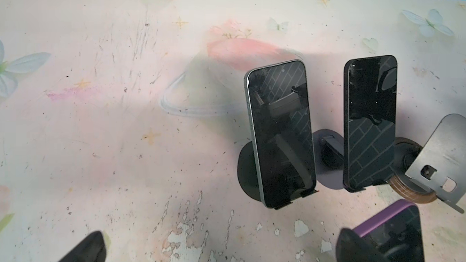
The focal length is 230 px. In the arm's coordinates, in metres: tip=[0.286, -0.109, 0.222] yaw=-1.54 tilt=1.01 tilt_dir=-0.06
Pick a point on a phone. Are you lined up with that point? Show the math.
Phone: at (275, 84)
Spot straight below the gripper: (190, 250)
Gap right in the image ≈ 0.074 m
Gap up in the image ≈ 0.137 m
Image right, in the arm's axes = (cos(yaw), sin(yaw)) = (cos(-1.54), sin(-1.54)) = (0.031, -1.000)
Image up, in the arm's axes = (-sin(yaw), cos(yaw)) = (1.000, 0.031)
Move = gap right · image right + gap up · image up = 0.074 · (0.031, -1.000) + 0.137 · (1.000, 0.031) = (0.139, -0.070) m
Target = tip + move = (0.286, -0.109) + (0.139, -0.070) = (0.425, -0.179) m
Length of the move = √(0.139² + (-0.070)²) = 0.156 m
Lined up (within 0.02 m)? 0.156 ≥ 0.02, so no
